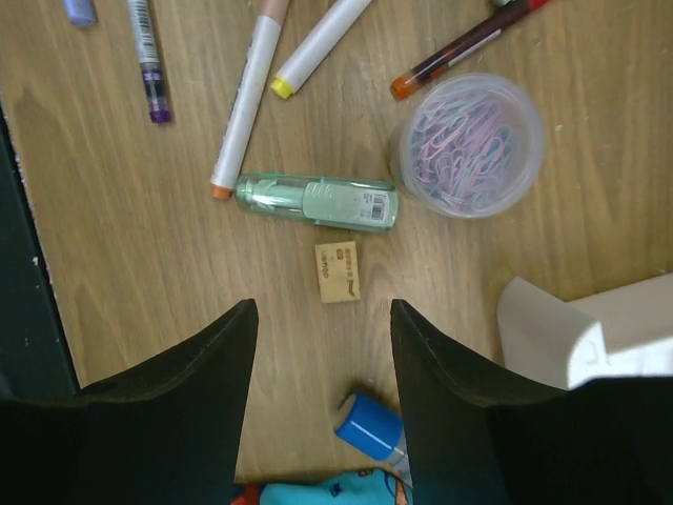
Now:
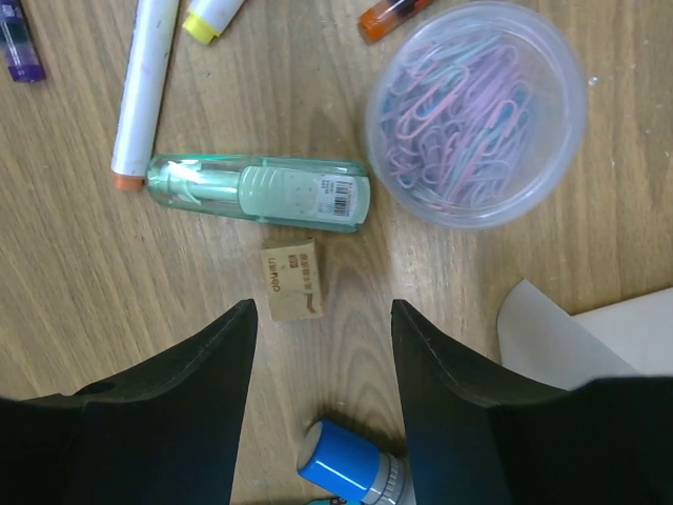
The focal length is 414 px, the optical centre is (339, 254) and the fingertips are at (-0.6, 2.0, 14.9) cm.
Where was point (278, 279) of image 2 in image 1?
[327, 268]
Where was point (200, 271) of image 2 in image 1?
[265, 264]
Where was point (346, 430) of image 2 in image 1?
[375, 402]
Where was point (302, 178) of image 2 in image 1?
[349, 191]
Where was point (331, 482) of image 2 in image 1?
[362, 441]
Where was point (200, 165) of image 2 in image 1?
[276, 181]
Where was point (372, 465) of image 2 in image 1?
[396, 431]
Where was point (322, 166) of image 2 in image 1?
[363, 183]
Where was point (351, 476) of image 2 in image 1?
[379, 436]
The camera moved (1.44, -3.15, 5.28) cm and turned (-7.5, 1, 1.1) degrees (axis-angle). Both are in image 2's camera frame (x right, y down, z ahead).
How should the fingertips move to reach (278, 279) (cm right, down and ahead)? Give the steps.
In image 1: (327, 268)
Lens distortion: small
With the camera's turn undone = (327, 268) rotated by (7.5, -1, -1.1) degrees = (319, 214)
Parallax in y = 214 - 279 = -65 px
Pixels from centre = 214 - 254 = -40 px
Depth = (focal length × move down - pixels from centre × move ahead) / parallax = (414 × (-3.15) - (-40) × 5.28) / (-65) = (-1304.1 - (-211.2)) / (-65) = -1092.9 / (-65) = 16.8 cm
Right of the camera = (x - centre x) × depth / focal length = (278 - 339) × 16.8 / 414 = -2.5 cm
Down from the camera = (y - centre y) × depth / focal length = (279 - 254) × 16.8 / 414 = 1.0 cm
Offset = (right, down, depth) - fingertips = (-2.5, 1.0, 16.8) - (-0.6, 2.0, 14.9) = (-1.9, -1.0, 1.9) cm
Would closing now pinch that exact spot? no
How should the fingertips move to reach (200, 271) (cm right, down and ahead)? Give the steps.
In image 1: (265, 264)
Lens distortion: small
With the camera's turn undone = (265, 264) rotated by (7.5, -1, -1.1) degrees = (257, 211)
Parallax in y = 211 - 271 = -60 px
Pixels from centre = 211 - 254 = -43 px
Depth = (focal length × move down - pixels from centre × move ahead) / parallax = (414 × (-3.15) - (-43) × 5.28) / (-60) = (-1304.1 - (-227.04)) / (-60) = -1077.06 / (-60) = 18.0 cm
Right of the camera = (x - centre x) × depth / focal length = (200 - 339) × 18.0 / 414 = -6.0 cm
Down from the camera = (y - centre y) × depth / focal length = (271 - 254) × 18.0 / 414 = 0.7 cm
Offset = (right, down, depth) - fingertips = (-6.0, 0.7, 18.0) - (-0.6, 2.0, 14.9) = (-5.4, -1.3, 3.1) cm
Would closing now pinch that exact spot? no
